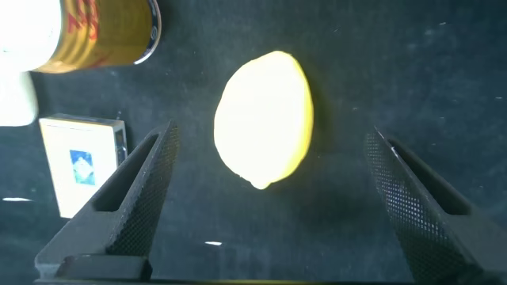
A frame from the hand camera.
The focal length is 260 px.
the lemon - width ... 2.6 inches.
